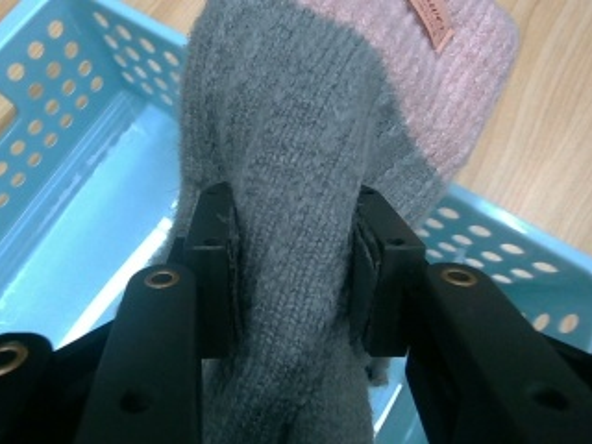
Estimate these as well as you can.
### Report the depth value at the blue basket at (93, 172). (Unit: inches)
9.8 in

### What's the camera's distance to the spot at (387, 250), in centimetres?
7.7 cm

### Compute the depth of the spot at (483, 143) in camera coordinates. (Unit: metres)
0.271 m

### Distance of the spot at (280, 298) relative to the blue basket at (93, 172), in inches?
8.4 in

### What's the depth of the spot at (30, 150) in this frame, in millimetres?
216 mm

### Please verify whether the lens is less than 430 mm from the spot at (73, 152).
Yes

